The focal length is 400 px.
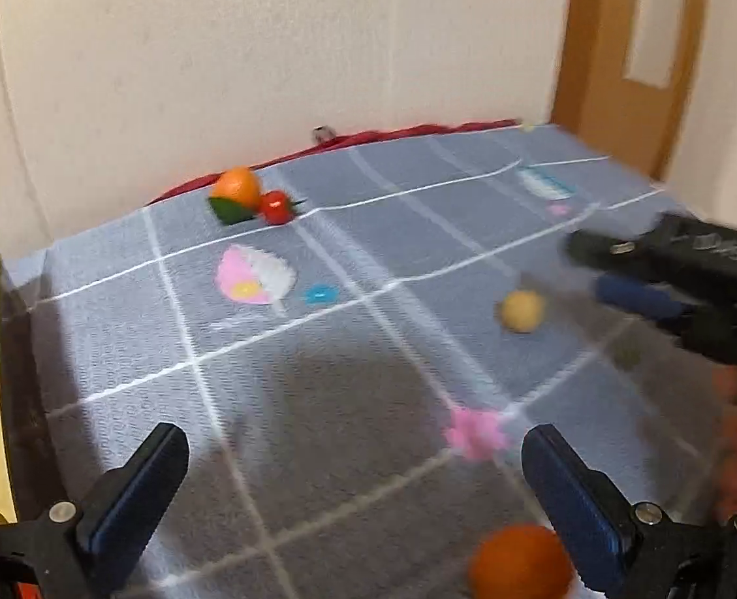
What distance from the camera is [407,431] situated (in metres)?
0.175

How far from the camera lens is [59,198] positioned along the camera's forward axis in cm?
28.2

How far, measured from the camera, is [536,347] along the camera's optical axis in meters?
0.218

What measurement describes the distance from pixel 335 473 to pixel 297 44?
375 mm

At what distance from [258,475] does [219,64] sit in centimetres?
34.2

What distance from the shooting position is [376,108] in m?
0.435

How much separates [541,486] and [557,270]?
0.225 meters

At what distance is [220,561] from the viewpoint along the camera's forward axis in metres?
0.122

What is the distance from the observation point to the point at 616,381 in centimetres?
20.1

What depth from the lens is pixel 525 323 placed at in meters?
0.220

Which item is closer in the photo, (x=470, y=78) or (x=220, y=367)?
(x=220, y=367)

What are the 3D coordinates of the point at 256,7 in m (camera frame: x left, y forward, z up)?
(0.100, 0.288, 0.270)

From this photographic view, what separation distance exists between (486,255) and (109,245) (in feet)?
0.946

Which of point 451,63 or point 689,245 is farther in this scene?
point 451,63

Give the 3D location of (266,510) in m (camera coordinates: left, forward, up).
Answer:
(0.040, 0.141, -0.084)

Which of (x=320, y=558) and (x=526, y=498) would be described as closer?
(x=320, y=558)

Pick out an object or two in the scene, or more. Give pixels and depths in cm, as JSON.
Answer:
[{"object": "orange", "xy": [237, 183], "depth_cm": 27.7}, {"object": "small red tomato", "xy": [277, 206], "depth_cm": 28.3}]

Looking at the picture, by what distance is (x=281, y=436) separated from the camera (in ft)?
0.550
